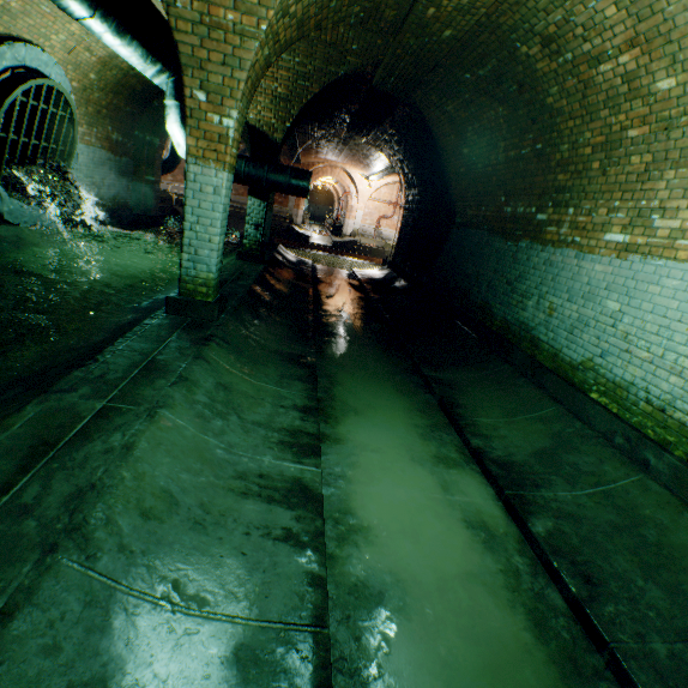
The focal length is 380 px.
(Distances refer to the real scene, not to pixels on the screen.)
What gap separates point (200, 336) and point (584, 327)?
4.62 metres

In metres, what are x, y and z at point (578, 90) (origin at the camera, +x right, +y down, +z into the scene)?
(2.88, -3.12, 4.62)

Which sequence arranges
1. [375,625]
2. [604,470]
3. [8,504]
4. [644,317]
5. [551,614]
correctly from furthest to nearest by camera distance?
1. [644,317]
2. [604,470]
3. [551,614]
4. [375,625]
5. [8,504]

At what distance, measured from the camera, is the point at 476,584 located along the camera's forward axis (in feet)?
8.51

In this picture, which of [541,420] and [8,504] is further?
[541,420]

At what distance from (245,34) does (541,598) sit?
5441 mm

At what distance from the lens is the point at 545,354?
5364 millimetres

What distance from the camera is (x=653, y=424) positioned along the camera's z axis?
145 inches

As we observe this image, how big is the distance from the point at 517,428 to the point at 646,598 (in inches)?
80.6

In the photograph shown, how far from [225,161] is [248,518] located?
3.77 metres

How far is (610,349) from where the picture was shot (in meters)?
4.31

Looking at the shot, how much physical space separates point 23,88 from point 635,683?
10780 millimetres

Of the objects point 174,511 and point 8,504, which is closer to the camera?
point 8,504

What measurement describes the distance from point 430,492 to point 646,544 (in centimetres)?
163

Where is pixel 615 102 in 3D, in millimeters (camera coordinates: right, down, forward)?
(3043, -2708, 4216)

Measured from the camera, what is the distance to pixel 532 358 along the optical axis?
5546 mm

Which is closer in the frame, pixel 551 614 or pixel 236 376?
pixel 551 614

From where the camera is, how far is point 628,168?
4.27 m

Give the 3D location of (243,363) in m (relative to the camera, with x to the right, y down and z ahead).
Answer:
(-1.14, 0.22, 4.41)

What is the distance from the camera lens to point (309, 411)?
400 centimetres

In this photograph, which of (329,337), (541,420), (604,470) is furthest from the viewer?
(329,337)

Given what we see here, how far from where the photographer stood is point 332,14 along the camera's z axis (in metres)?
4.72

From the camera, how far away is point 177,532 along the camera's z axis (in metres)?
2.18
